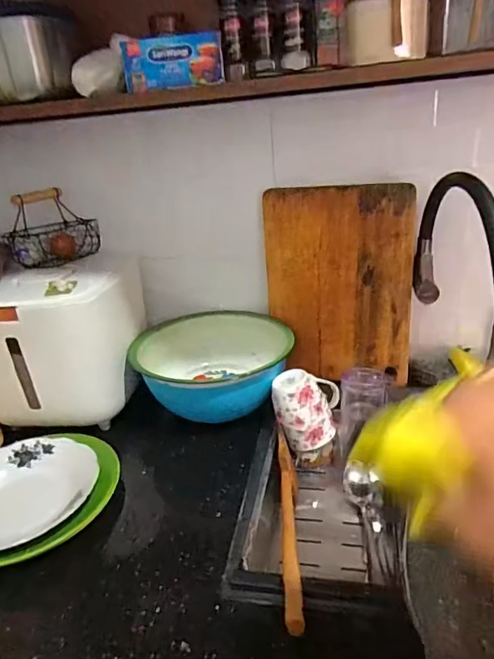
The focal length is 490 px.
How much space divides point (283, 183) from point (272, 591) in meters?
0.62

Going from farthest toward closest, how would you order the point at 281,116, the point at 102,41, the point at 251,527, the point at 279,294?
the point at 279,294
the point at 281,116
the point at 102,41
the point at 251,527

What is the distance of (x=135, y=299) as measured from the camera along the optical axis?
91.7cm

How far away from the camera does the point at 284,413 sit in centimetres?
73.3

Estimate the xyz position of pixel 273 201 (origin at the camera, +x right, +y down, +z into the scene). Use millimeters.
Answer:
(45, -217, 831)

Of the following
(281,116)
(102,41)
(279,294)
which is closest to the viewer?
(102,41)

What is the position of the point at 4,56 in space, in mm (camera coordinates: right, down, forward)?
(-348, -390, 701)

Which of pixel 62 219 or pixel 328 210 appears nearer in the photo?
pixel 328 210

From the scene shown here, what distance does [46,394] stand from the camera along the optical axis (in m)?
0.78

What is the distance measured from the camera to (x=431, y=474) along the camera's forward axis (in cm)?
25.0

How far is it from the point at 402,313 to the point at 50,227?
2.063 ft

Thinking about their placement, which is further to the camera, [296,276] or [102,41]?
[296,276]

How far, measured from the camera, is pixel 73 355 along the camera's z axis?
75.7 cm

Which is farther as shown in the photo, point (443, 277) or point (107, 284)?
point (443, 277)

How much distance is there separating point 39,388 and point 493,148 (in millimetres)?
800

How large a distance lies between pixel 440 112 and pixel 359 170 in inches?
5.76

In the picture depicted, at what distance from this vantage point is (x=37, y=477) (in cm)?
71.3

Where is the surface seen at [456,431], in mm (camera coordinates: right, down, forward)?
(108, 52, 250)

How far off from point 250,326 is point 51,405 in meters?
0.36

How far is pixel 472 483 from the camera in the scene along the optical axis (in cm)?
24.1

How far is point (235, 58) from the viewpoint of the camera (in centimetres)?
73.4

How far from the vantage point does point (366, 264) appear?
0.81m

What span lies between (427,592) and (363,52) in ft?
2.02
